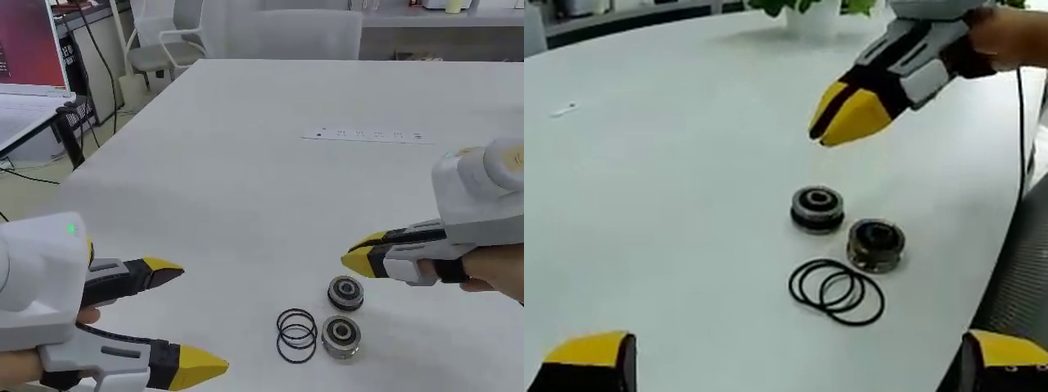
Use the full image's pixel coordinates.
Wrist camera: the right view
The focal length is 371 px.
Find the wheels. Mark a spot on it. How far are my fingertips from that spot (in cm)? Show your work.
Where the fingertips would meet: at (822, 341), depth ≈ 11.6 cm
Wheels: at (817, 205), depth ≈ 28.8 cm
Forward = object depth − fingertip depth = 28.8 − 11.6 = 17.2 cm
Right of the fingertips ≈ 0.1 cm
Down from the fingertips ≈ -2.9 cm
Total distance = √(forward² + right² + down²) = √(17.2² + 0.1² + (-2.9)²) = 17.4 cm
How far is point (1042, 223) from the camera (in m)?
0.292
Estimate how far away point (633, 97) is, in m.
0.532
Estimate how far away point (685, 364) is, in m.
0.180
